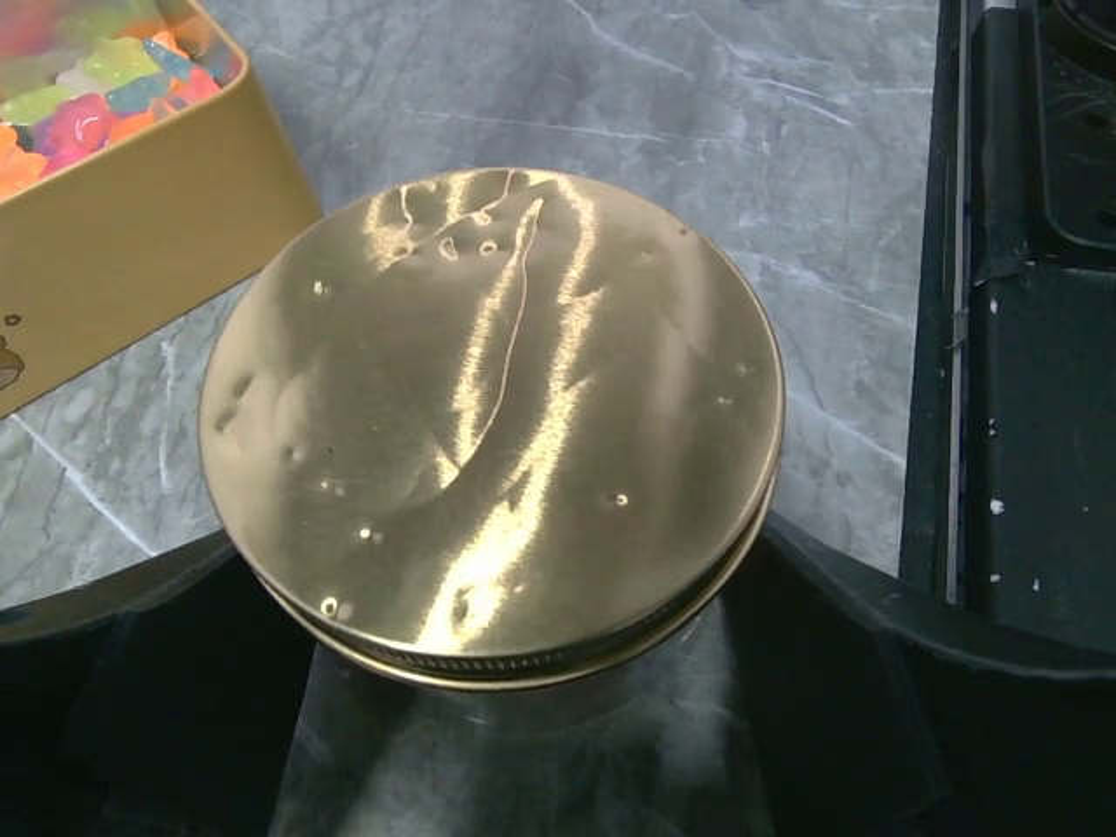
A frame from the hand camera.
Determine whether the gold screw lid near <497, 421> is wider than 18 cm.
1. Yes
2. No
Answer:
2.
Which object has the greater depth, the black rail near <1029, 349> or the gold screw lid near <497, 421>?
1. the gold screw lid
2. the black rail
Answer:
2.
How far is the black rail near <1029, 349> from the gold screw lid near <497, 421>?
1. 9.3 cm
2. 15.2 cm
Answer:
2.
